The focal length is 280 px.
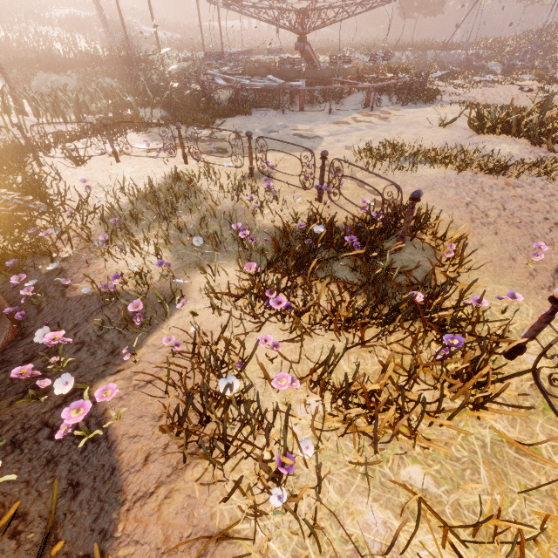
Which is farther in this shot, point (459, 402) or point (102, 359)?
point (102, 359)

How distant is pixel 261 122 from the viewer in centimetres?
1095

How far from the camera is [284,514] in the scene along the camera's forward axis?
169 cm

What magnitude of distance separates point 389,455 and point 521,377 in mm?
1667

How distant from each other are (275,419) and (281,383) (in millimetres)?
354

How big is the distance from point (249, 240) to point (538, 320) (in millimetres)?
3440

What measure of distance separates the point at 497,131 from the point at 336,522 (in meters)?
11.5

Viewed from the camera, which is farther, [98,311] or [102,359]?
[98,311]

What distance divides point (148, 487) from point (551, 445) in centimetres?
304

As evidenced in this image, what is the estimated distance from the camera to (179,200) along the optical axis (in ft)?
19.5

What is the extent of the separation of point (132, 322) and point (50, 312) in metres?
1.43

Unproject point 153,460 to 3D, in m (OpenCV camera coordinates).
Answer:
(-0.96, 1.39, 2.13)

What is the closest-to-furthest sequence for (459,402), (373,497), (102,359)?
(373,497)
(459,402)
(102,359)

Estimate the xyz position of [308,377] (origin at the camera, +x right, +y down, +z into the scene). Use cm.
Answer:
(24, 80, 226)

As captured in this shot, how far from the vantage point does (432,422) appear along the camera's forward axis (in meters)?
2.14

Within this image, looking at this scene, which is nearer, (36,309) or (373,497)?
(373,497)

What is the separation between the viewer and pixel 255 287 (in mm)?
3217

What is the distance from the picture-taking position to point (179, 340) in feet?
11.0

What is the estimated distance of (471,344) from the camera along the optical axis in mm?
2721

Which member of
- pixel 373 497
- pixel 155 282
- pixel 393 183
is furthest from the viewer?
pixel 155 282

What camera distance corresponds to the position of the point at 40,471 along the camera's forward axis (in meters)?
2.05

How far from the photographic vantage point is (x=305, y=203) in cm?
524

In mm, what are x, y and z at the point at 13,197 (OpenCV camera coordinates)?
(-4877, -1497, 5125)
